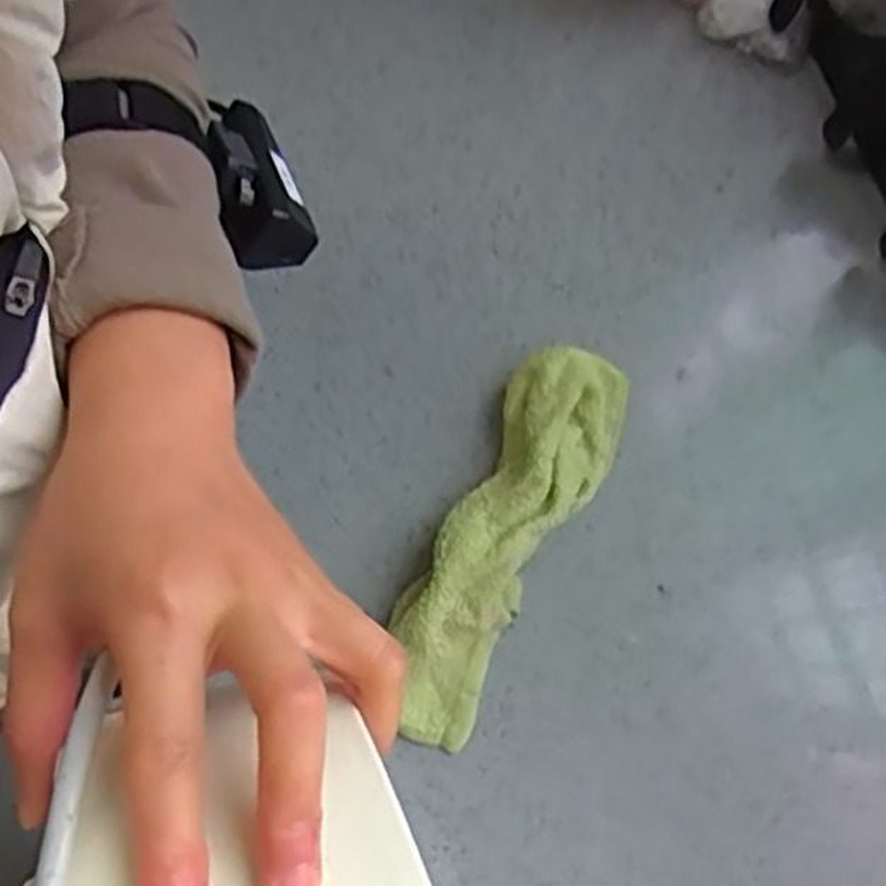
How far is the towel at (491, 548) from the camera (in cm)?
48.6
